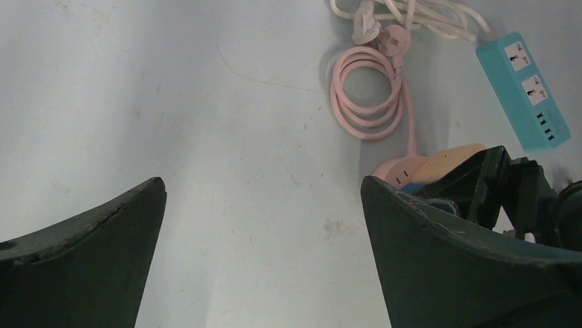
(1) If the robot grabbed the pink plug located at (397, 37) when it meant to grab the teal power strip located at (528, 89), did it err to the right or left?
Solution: left
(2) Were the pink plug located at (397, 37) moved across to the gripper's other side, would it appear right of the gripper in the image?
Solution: no
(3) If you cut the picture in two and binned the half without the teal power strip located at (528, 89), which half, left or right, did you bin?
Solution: left
